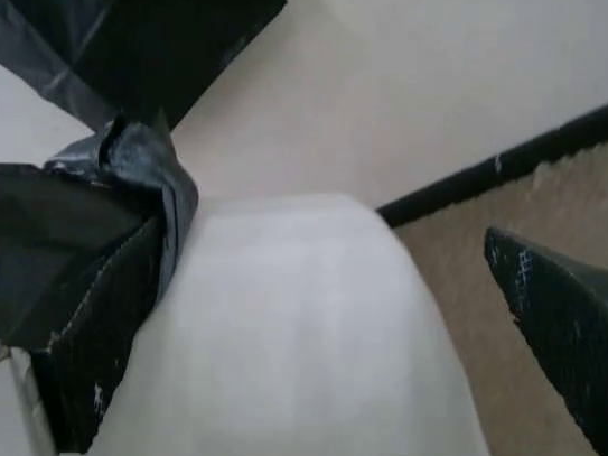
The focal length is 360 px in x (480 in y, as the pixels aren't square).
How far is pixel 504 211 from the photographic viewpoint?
1.912ft

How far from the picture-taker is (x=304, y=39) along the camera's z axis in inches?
16.77

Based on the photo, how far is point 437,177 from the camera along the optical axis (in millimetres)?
604

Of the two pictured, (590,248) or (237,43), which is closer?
(237,43)

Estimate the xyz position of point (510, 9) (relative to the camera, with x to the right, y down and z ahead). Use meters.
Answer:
(0.219, -0.175, 0.398)

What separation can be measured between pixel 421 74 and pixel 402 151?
115 millimetres

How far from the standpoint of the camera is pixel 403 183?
2.032 feet

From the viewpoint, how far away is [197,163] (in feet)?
1.929

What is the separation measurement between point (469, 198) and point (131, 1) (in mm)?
540

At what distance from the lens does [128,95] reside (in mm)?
413

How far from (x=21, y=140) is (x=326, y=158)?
1.624ft

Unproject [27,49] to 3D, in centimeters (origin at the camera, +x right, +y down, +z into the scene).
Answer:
(-30.3, -14.6, 37.0)

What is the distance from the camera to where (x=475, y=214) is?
0.610 m

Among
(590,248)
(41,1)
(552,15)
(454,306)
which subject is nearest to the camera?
(41,1)

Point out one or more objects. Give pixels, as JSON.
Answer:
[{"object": "white bin wall", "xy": [305, 322]}]

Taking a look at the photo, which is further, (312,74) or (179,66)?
(312,74)

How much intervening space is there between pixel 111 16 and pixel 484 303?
0.567 metres

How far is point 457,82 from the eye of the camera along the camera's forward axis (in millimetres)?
468
